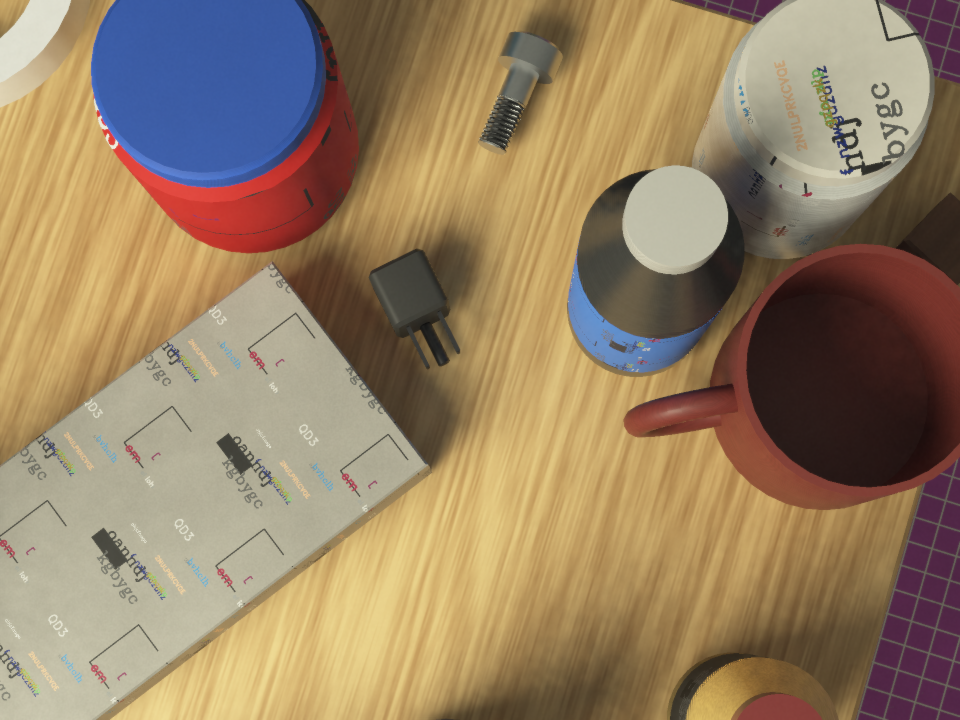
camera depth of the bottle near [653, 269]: 22 inches
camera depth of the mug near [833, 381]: 27 inches
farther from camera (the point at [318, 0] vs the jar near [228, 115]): The point at [318, 0]
